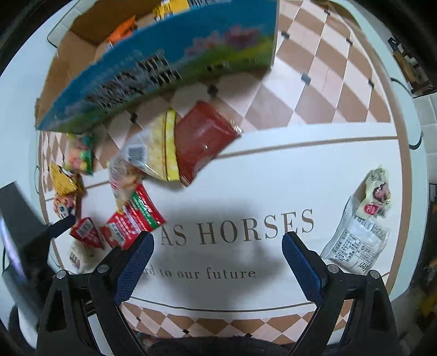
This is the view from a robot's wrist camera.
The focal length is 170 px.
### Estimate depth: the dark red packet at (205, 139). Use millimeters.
Somewhere near 176 mm.

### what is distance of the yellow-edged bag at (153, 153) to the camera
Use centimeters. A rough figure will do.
The depth is 17 cm.

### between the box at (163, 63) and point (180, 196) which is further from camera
I'd go with point (180, 196).

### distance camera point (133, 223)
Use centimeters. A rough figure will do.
I'd say 21 cm.

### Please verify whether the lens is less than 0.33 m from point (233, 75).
yes

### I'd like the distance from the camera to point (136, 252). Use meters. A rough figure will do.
0.08 m.

